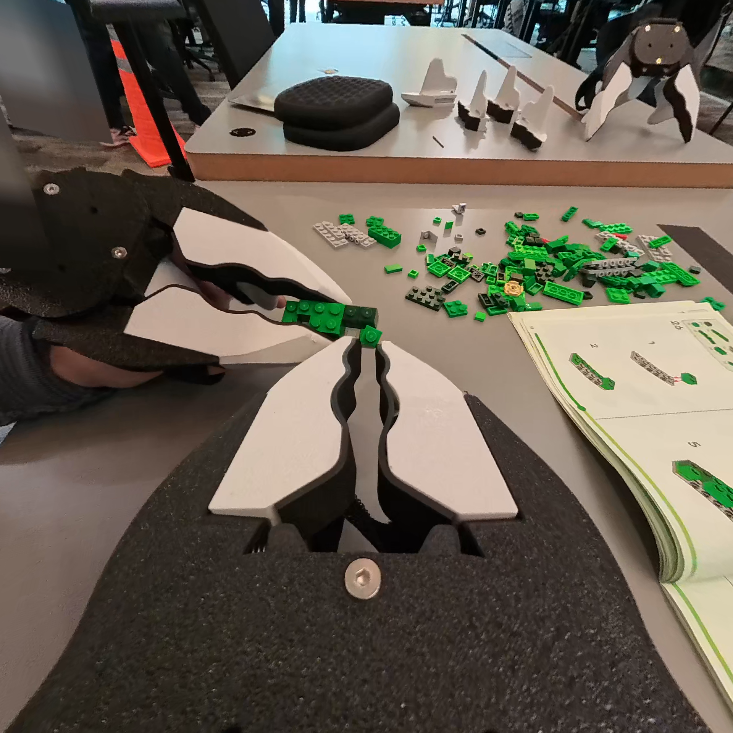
From the camera, how far is pixel x=293, y=523? (in cm) Digits only. 6.5
camera distance: pixel x=318, y=506 less than pixel x=136, y=481? Yes or no? Yes.
Give an estimate of the distance between pixel x=136, y=481 and pixel x=144, y=404. (in cm) Digits only. 5.2
